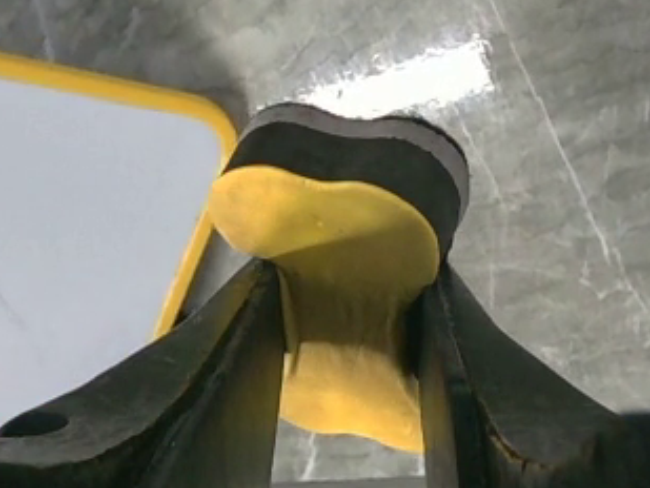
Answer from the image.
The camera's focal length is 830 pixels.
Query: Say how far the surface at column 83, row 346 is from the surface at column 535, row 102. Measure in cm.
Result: 18.6
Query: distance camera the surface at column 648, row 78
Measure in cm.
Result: 20.2
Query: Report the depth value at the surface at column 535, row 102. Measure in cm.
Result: 21.7
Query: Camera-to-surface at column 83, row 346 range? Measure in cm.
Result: 30.9
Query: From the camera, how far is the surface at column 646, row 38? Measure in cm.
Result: 19.6
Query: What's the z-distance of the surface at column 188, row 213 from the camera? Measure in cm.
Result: 26.9
